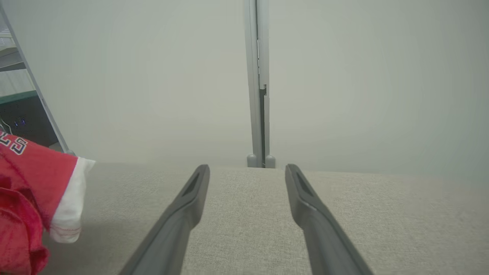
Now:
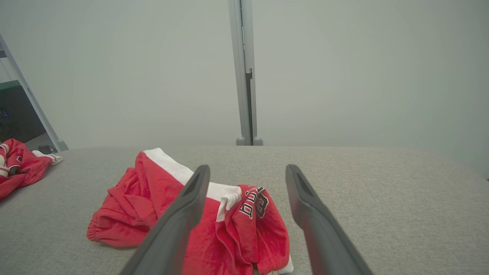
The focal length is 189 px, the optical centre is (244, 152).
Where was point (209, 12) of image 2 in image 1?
[224, 27]
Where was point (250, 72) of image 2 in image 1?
[264, 88]
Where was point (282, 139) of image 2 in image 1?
[297, 159]
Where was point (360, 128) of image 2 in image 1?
[383, 150]
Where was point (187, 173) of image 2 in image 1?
hidden
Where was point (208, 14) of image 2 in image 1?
[223, 29]
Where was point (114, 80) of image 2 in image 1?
[126, 94]
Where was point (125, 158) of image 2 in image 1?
[127, 178]
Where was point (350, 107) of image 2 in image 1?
[372, 126]
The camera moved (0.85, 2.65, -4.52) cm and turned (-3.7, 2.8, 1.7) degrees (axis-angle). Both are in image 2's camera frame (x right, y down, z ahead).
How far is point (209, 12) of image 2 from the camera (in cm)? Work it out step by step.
Same point in image 1: (224, 27)
Lens distortion: small
Corrected for the turn = (224, 27) rotated by (3.7, -2.8, -1.7) degrees = (209, 8)
Shift in y = 8 - 12 = -4 px, too small to triangulate
Depth ~ 59.3 cm
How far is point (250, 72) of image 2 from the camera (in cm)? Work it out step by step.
Same point in image 1: (264, 88)
Lens distortion: small
Corrected for the turn = (264, 88) rotated by (3.7, -2.8, -1.7) degrees = (253, 74)
Shift in x = 253 - 250 = 3 px, too small to triangulate
Depth ~ 66.9 cm
